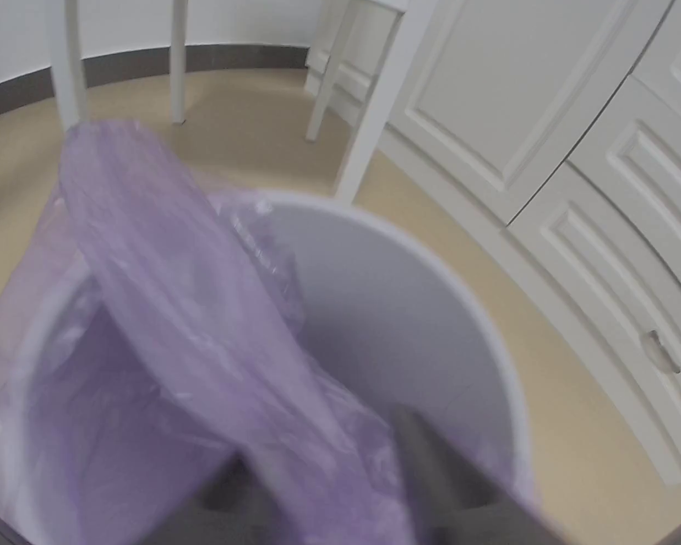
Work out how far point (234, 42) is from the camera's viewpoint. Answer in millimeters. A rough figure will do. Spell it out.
Seven hundred seventy-four millimetres
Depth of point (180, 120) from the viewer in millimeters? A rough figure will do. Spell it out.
Five hundred sixty-nine millimetres
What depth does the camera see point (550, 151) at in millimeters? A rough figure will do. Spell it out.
Four hundred eleven millimetres
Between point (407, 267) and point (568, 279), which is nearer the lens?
Point (407, 267)
